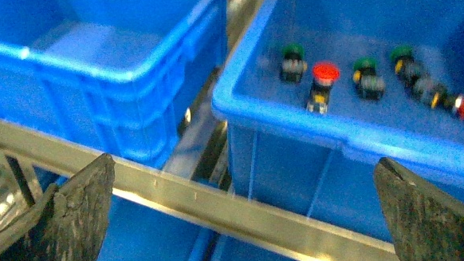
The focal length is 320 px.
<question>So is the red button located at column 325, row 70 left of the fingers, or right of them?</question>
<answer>Right</answer>
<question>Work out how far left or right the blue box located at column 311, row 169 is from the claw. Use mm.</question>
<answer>Right by 84mm</answer>
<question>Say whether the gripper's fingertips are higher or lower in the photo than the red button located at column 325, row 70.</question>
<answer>Lower</answer>
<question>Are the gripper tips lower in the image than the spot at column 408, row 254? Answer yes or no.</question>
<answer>No</answer>
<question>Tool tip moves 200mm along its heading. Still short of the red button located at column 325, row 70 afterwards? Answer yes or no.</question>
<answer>Yes</answer>
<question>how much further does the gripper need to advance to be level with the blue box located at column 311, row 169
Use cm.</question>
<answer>Roughly 14.6cm</answer>
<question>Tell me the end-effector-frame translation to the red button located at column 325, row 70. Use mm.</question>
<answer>Right by 166mm; down by 144mm; forward by 365mm</answer>
